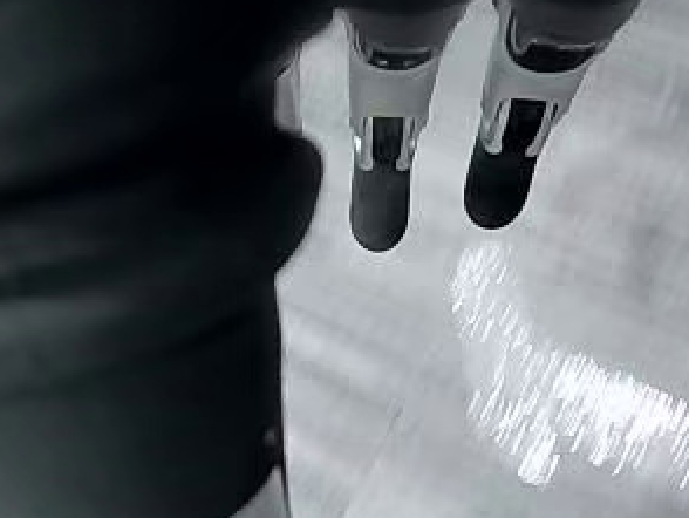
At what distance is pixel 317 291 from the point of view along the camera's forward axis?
26.60 inches

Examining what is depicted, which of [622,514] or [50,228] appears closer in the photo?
[50,228]

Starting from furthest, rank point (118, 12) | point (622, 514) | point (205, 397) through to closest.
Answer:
point (622, 514) > point (205, 397) > point (118, 12)

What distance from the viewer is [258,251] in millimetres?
66

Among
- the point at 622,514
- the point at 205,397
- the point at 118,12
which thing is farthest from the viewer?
the point at 622,514

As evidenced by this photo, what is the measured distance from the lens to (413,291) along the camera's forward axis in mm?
643

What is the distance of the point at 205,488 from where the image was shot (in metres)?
0.075

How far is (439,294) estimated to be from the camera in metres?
0.634

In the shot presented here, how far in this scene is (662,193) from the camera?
60.3cm

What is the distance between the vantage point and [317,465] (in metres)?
0.624

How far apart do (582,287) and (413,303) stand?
14.3cm

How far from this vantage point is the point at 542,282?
0.610 meters

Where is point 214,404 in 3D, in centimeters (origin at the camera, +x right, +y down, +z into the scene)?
(-1.3, 1.5, 7.1)

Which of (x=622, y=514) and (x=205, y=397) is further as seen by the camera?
(x=622, y=514)

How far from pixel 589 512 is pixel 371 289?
0.265 metres

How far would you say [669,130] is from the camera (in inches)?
24.28

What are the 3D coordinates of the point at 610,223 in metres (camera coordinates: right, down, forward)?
(0.222, -0.027, 0.607)

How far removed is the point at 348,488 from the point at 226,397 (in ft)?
1.869

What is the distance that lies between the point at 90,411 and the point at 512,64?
10.9cm

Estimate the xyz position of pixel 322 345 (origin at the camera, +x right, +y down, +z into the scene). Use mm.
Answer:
(-21, 82, 657)

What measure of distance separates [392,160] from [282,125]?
0.354 ft

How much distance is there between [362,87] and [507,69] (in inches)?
1.13
